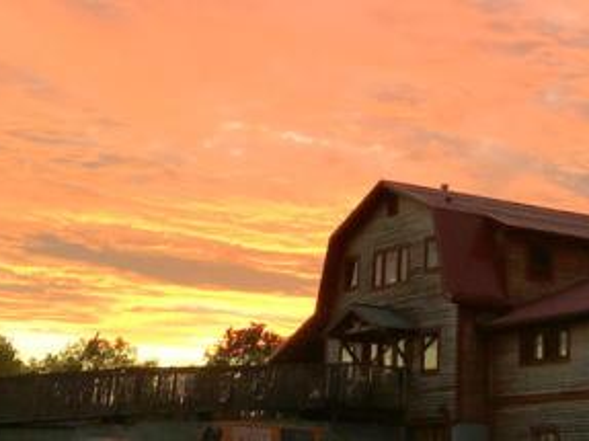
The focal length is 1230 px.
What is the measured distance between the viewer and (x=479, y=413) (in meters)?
35.0

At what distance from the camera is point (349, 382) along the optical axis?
35.7 m

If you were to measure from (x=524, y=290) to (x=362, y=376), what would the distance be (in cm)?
555

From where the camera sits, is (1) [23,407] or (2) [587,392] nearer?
(2) [587,392]

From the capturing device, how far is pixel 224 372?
35.0 meters

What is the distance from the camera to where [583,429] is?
31.5m

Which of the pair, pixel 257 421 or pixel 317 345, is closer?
pixel 257 421

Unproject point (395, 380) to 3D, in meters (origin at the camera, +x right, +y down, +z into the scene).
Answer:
(2.99, 4.78, 36.56)

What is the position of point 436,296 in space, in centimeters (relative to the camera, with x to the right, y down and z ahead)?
(423, 228, 3663)

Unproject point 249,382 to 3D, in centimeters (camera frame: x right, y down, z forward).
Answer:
(-124, 455, 3483)

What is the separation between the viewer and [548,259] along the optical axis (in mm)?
37640

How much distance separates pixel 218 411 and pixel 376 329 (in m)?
5.48

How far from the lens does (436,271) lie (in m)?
36.9

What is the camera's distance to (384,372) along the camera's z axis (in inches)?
1441

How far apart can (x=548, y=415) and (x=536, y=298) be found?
4.70 metres

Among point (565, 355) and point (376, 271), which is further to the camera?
point (376, 271)

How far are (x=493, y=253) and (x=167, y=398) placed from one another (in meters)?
10.6

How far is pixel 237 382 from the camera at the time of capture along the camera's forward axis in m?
34.9

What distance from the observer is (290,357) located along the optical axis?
1691 inches

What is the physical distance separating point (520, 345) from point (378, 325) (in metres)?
4.44

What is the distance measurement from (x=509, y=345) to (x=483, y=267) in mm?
2843
